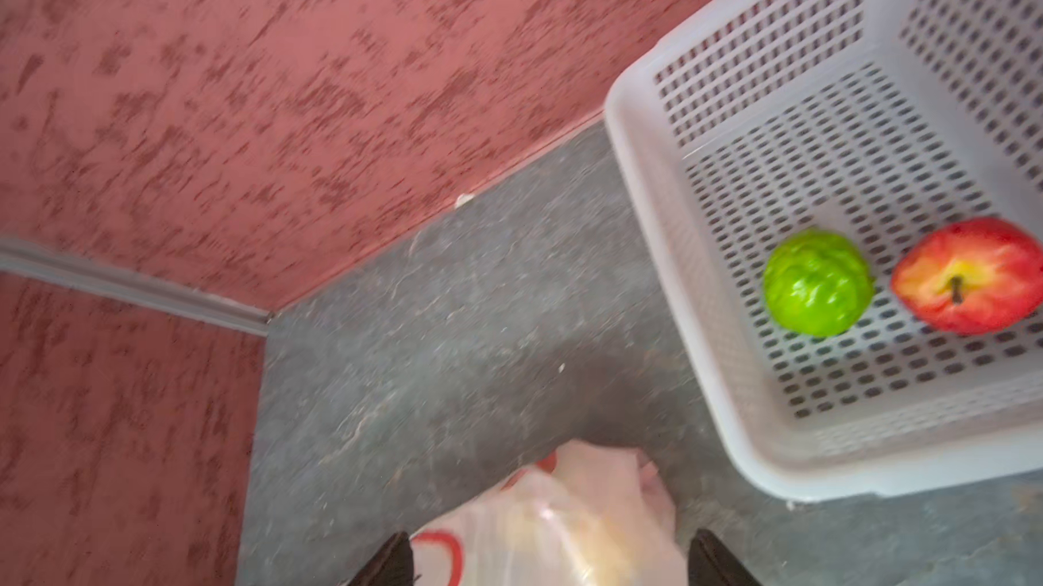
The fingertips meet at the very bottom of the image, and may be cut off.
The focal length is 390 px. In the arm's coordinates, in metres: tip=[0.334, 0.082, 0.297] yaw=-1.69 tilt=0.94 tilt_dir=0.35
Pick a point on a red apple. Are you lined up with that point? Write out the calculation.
Red apple: pixel (974, 275)
Going straight down, the gripper lands at: (721, 501)
Error right in the image ≈ 0.169 m
Error up in the image ≈ 0.123 m
Image right, in the arm's axes = (cos(yaw), sin(yaw)) = (cos(-1.69), sin(-1.69)) = (-0.119, -0.993)
Image up, in the arm's axes = (-sin(yaw), cos(yaw)) = (0.993, -0.119)
Move = error right × image right + error up × image up = 0.169 × (-0.119, -0.993) + 0.123 × (0.993, -0.119) = (0.102, -0.182) m
Target = tip + move = (0.334, 0.082) + (0.102, -0.182) = (0.436, -0.100) m
Length of the move = √(0.102² + (-0.182)²) = 0.209 m
Lined up (within 0.02 m)? 0.209 ≥ 0.02, so no
